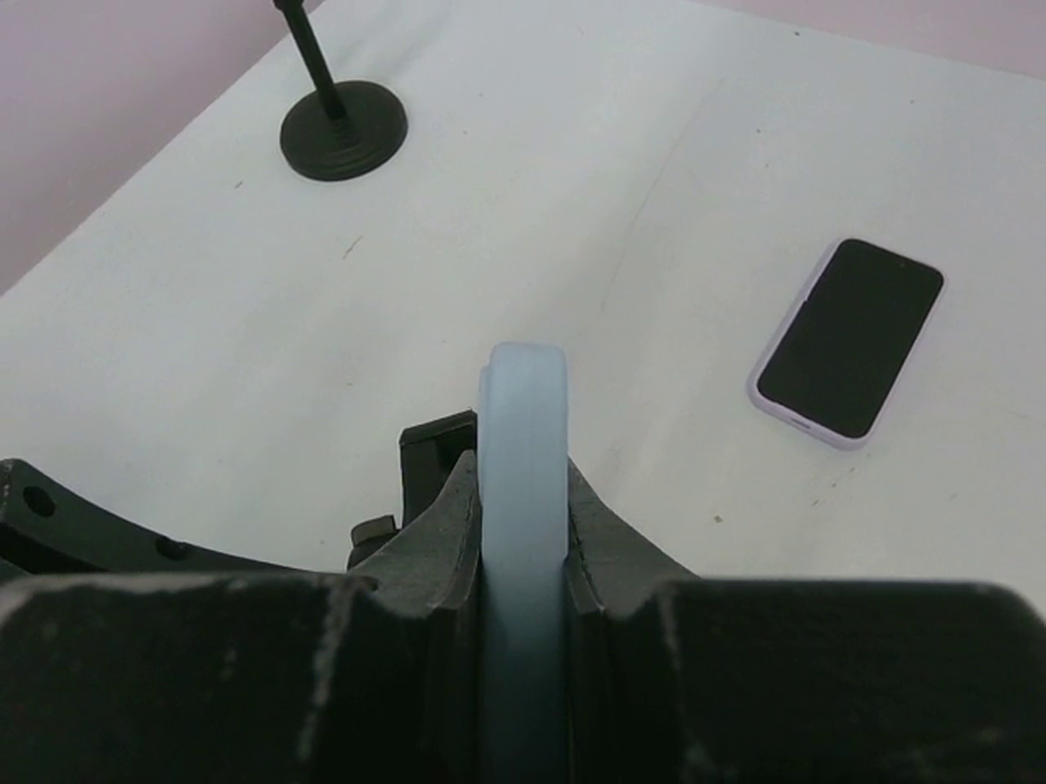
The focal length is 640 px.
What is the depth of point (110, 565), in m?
0.14
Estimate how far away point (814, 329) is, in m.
0.41
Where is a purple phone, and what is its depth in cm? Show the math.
Location: (850, 340)
Endpoints: (791, 310), (902, 366)
Size in pixels = √((902 - 791)² + (366 - 310)²) = 124 px
Real size ≈ 7.5 cm
Depth = focal length × real size / size in pixels = 640 × 7.5 / 124 = 38.7 cm
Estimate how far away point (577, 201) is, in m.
0.49
